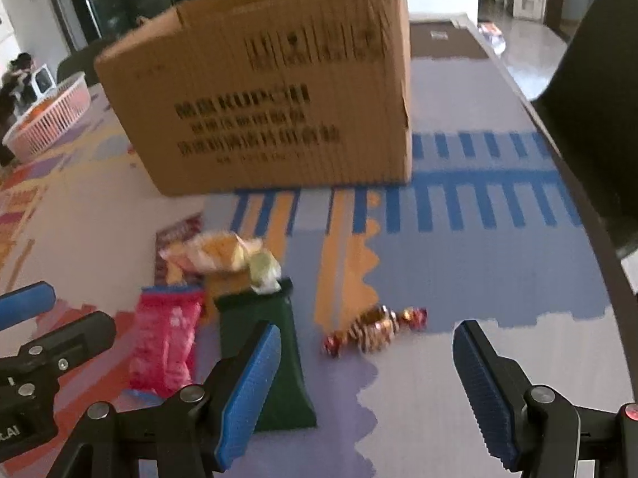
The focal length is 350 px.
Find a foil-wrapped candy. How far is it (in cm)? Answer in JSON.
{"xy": [372, 331], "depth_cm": 17.4}
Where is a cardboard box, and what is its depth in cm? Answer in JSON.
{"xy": [279, 81], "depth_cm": 19.4}
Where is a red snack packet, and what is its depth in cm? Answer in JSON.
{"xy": [167, 313], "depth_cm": 19.1}
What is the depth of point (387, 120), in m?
0.21
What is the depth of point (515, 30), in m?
2.46
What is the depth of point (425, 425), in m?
0.16
